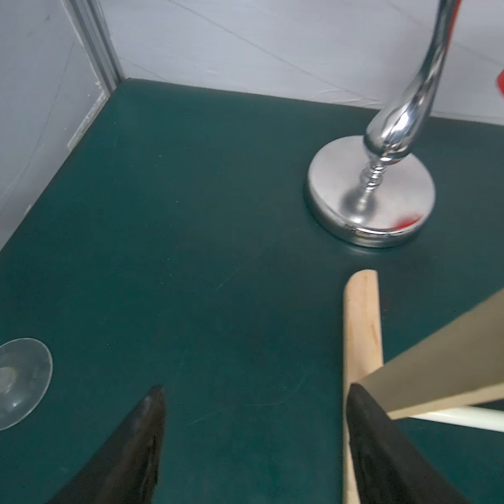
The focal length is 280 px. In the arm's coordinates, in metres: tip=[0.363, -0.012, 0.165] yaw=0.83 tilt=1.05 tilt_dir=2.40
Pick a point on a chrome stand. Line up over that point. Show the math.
Chrome stand: at (369, 184)
Spot straight below the gripper: (255, 426)
Gap right in the picture ≈ 0.130 m
Gap up in the picture ≈ 0.218 m
Picture right, in the arm's axes = (cos(yaw), sin(yaw)) = (cos(0.83), sin(0.83)) = (0.675, 0.738)
Picture up, in the arm's axes = (-sin(yaw), cos(yaw)) = (-0.738, 0.675)
Move = gap right × picture right + gap up × picture up = 0.130 × (0.675, 0.738) + 0.218 × (-0.738, 0.675) = (-0.073, 0.243) m
Goal = tip + move = (0.363, -0.012) + (-0.073, 0.243) = (0.290, 0.231) m
Distance to move = √((-0.073)² + 0.243²) = 0.254 m
Lined up before the move (within 0.02 m)? 0.254 ≥ 0.02, so no
